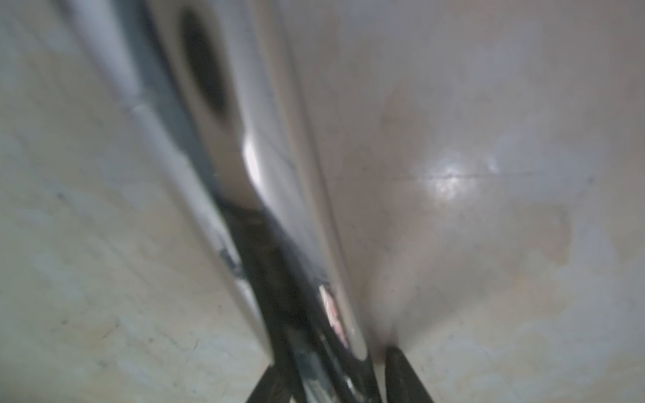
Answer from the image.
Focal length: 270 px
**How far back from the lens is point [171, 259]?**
In this image, the depth of point [171, 259] is roughly 0.079 m.

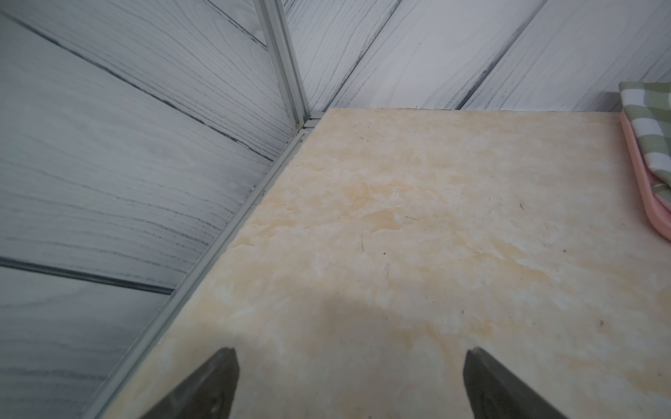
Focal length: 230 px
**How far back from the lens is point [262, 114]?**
In this image, the depth of point [262, 114] is roughly 0.359 m.

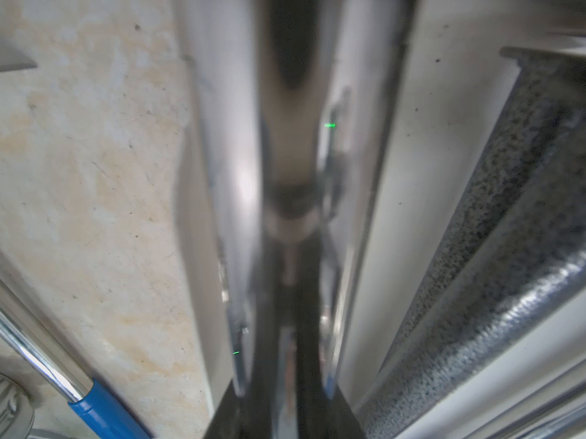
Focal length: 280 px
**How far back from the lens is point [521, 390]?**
In this image, the depth of point [521, 390] is roughly 0.183 m.

